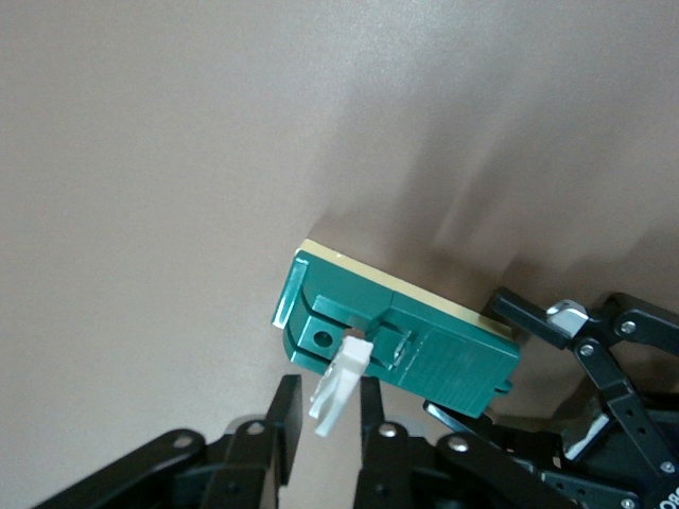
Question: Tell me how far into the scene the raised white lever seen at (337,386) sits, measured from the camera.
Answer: 6.1 inches

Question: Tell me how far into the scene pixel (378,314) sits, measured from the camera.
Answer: 7.2 inches

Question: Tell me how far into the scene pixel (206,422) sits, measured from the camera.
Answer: 10.8 inches

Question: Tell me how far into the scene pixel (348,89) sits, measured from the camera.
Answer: 7.4 inches

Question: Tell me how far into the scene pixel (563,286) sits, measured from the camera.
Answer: 8.0 inches

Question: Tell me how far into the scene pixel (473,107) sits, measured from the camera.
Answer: 7.2 inches

